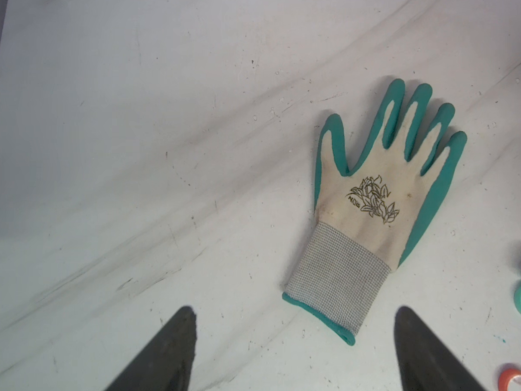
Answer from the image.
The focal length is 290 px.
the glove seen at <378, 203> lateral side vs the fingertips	Right.
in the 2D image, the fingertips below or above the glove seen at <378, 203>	Below.
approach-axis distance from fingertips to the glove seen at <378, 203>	15.7 cm.
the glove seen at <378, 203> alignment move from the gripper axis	Right 7.3 cm, down 6.5 cm.
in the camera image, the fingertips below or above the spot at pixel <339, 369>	Above.
